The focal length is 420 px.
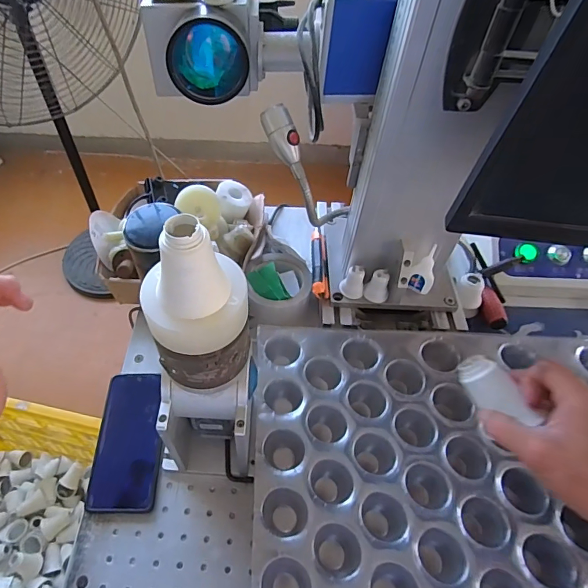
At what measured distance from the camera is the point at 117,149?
7.449 feet

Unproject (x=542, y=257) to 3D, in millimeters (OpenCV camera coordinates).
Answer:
(367, -55, 676)

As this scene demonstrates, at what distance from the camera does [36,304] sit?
157.7 cm

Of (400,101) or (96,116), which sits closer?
(400,101)

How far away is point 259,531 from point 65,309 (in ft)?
4.885

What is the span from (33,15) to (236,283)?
43.89 inches

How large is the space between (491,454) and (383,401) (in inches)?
4.68

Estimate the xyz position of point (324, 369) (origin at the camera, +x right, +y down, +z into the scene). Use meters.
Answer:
(0.034, 0.093, 0.522)

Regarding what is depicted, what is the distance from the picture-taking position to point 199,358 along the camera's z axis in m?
0.308

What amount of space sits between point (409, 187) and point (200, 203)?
11.98 inches

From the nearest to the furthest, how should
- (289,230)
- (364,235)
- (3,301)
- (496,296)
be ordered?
(3,301)
(364,235)
(496,296)
(289,230)

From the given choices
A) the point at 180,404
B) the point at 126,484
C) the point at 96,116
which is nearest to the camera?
the point at 180,404

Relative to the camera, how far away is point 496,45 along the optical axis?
34.4cm

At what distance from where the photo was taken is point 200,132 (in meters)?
2.176

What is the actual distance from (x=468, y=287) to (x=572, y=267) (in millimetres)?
175

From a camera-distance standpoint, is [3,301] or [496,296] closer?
[3,301]

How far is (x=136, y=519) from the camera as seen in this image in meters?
0.441

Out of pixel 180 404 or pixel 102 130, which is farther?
pixel 102 130

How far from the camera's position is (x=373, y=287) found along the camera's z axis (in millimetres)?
576

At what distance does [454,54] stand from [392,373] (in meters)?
0.344

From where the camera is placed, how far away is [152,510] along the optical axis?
1.468 ft

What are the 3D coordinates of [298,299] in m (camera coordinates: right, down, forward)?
(0.002, 0.008, 0.568)

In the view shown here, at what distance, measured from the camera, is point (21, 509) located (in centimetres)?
99.8
